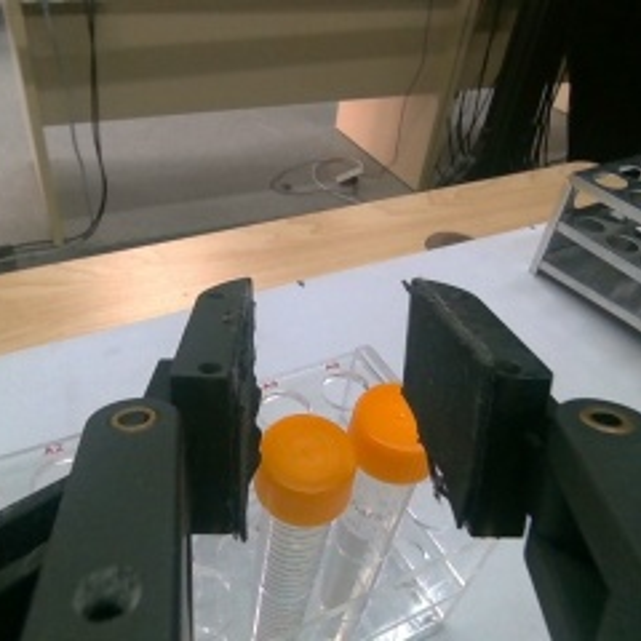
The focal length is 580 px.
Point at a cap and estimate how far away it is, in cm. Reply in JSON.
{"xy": [305, 474], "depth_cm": 11.3}
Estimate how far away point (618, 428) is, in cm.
6.9
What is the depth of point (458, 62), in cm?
161.3
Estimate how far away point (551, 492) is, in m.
0.072
